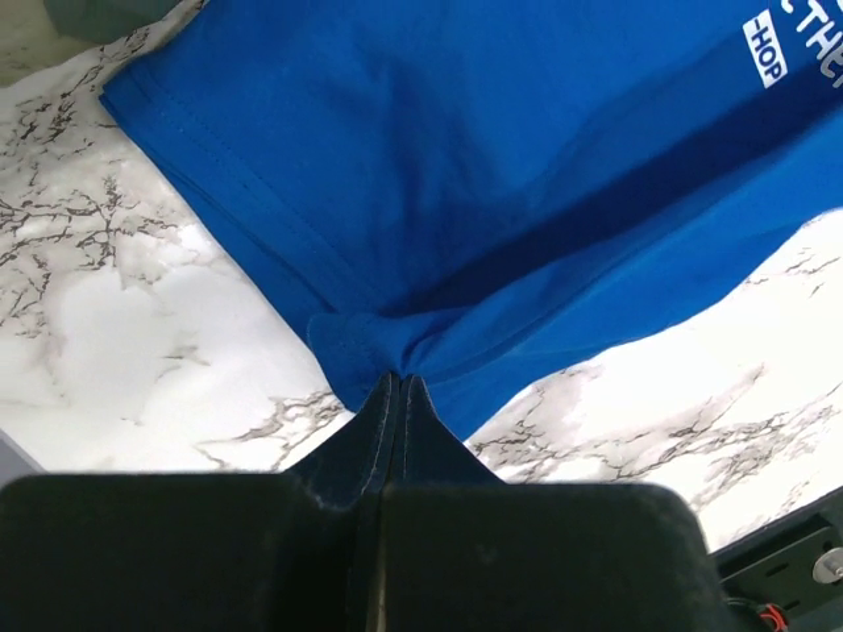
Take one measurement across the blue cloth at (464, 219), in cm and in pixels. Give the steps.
Actual span ≈ 26.8 cm
Edge pixels: (202, 219), (808, 219)
Span in pixels = 808 - 202 = 606 px
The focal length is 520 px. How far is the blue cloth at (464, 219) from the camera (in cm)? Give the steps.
Depth = focal length · actual span / span in pixels = 520 · 26.8 / 606 = 23.0 cm
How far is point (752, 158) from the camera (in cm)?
21.9
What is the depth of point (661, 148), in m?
0.216
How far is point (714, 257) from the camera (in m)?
0.233
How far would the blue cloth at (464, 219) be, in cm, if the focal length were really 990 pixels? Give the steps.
Depth = focal length · actual span / span in pixels = 990 · 26.8 / 606 = 43.8 cm
